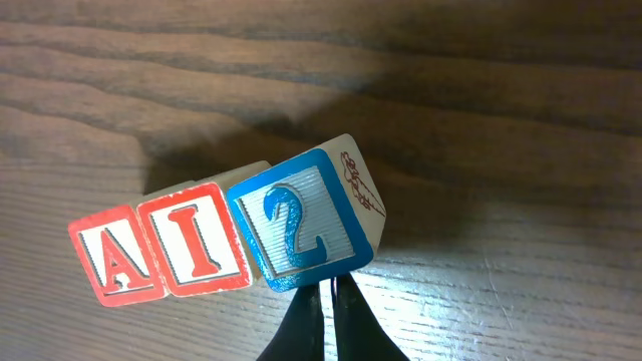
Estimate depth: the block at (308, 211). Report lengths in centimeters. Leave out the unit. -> 8
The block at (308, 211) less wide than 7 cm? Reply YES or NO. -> YES
